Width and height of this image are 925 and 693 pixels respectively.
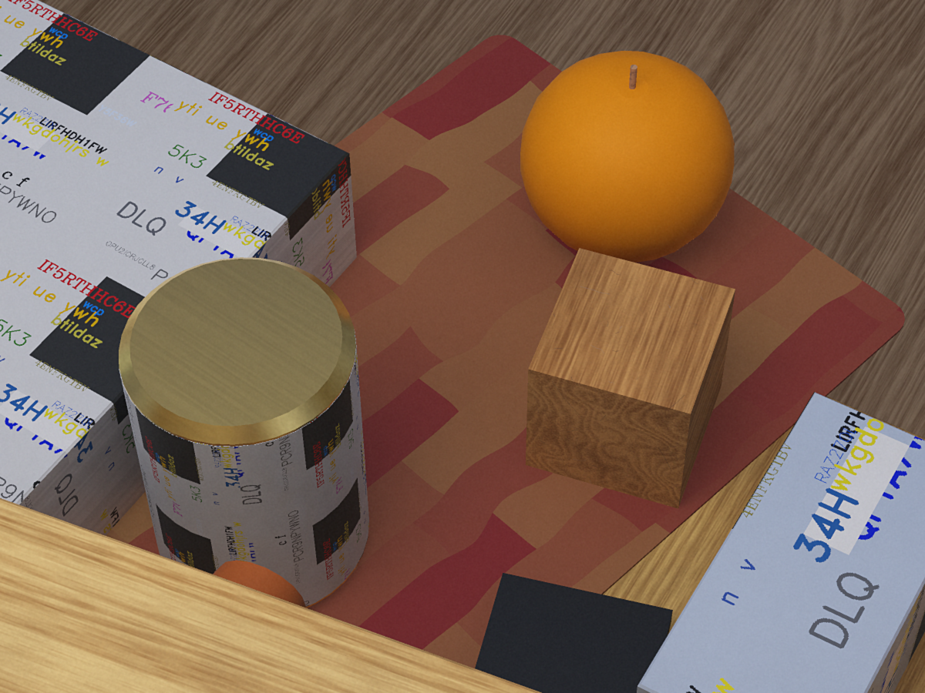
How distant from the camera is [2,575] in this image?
468 mm

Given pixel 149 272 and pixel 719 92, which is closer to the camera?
pixel 149 272

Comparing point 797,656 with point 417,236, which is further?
point 417,236

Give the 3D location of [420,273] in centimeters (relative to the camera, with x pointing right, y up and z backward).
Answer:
(-1.6, 2.8, -83.3)

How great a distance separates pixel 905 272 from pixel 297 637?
132.9 cm

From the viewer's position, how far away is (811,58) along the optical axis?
1.88 meters

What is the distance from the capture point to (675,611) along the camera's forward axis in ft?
2.43

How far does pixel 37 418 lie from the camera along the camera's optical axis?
718 mm

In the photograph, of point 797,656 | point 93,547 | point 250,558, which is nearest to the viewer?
point 93,547

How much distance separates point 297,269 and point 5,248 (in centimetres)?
12.8

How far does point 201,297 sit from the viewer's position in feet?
2.25

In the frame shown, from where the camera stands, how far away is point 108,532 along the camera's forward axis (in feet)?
2.50

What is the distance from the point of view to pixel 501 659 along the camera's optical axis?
2.363 ft

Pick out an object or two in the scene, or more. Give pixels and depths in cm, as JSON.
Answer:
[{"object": "can", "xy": [250, 421], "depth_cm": 65.5}]

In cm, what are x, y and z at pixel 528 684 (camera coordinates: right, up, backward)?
(2.2, -11.1, -71.4)

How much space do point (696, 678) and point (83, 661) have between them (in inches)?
9.38

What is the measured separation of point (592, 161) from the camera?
783 millimetres

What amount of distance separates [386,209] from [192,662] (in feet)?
1.37
